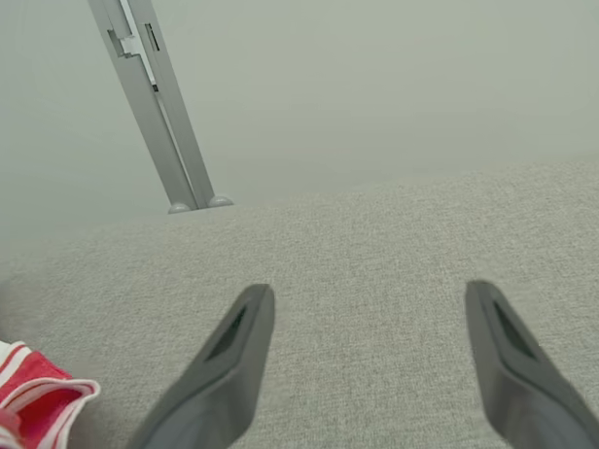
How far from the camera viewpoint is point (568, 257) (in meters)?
0.278

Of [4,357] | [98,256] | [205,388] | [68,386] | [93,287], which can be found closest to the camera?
[205,388]

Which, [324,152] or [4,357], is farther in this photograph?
[324,152]

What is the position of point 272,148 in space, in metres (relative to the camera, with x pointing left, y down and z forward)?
(0.039, -0.117, 0.764)

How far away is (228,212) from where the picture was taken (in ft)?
1.466

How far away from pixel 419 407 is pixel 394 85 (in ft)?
1.932

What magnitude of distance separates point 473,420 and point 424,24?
607 millimetres

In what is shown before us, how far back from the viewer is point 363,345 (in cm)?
24.5

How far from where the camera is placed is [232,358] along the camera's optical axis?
0.087 metres

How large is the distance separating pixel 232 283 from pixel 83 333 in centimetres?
9.5

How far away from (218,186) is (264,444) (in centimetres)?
62.3

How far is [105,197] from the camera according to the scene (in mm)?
810

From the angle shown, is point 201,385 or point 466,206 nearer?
point 201,385

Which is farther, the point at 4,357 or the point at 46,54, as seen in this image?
the point at 46,54

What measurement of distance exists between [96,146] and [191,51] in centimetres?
20.9

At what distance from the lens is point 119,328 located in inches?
11.81

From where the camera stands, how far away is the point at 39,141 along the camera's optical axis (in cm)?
76.6

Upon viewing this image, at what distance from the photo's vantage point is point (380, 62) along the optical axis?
27.41 inches

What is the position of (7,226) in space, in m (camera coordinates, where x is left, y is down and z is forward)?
(0.476, 0.006, 0.834)

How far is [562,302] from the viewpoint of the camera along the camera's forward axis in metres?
0.243

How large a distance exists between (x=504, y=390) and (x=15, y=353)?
0.270m

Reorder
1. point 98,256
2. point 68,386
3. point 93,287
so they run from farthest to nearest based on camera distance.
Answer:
point 98,256, point 93,287, point 68,386

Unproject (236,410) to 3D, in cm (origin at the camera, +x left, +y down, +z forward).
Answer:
(1.1, 3.3, 8.5)
